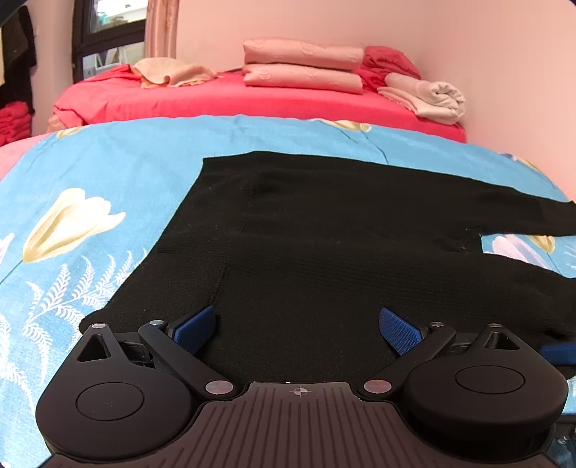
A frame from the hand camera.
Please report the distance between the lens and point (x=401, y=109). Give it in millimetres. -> 920 mm.
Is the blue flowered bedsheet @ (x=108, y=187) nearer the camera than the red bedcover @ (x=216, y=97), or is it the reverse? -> The blue flowered bedsheet.
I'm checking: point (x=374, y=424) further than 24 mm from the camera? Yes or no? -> Yes.
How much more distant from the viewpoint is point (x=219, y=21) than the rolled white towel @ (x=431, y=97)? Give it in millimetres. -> 204 mm.
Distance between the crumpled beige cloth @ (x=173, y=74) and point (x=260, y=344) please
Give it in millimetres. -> 1187 mm.
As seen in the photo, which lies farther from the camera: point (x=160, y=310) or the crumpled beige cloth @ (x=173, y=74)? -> The crumpled beige cloth @ (x=173, y=74).
